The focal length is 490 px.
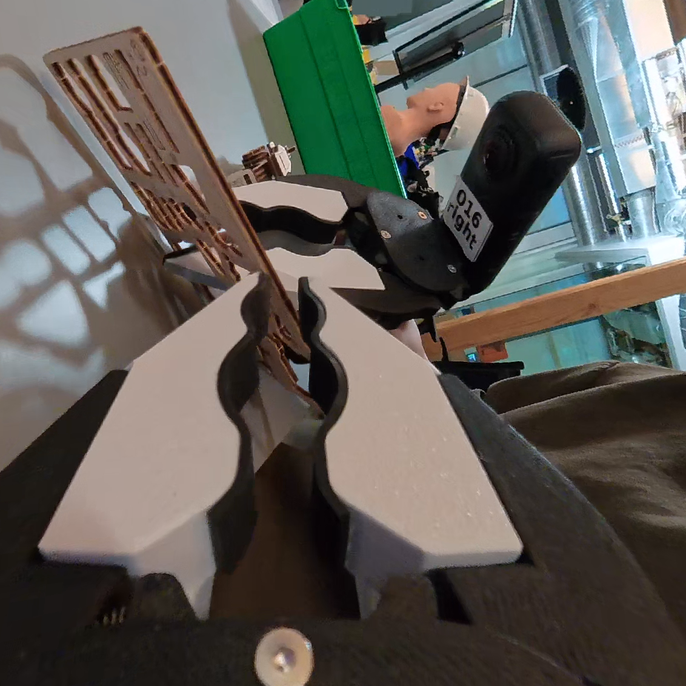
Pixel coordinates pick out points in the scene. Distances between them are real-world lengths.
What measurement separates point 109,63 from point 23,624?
0.147m

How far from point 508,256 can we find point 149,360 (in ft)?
0.729

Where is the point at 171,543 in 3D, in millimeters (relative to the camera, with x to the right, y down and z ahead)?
(-23, 27, 64)

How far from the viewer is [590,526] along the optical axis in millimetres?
73

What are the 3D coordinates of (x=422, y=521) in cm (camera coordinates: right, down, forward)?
(1.1, 2.5, 7.1)

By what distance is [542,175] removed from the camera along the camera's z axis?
22.1 centimetres

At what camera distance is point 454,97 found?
69.29 inches

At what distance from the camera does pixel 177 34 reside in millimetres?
297

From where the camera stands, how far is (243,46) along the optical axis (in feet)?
1.497

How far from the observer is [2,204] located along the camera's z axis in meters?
0.130

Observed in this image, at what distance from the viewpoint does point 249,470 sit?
7.5 centimetres

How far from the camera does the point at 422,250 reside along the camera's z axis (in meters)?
0.266

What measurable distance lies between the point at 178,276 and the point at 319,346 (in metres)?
0.141

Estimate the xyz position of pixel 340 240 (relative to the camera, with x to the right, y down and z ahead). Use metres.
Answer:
(-0.003, -0.061, 0.285)

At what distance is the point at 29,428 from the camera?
122mm
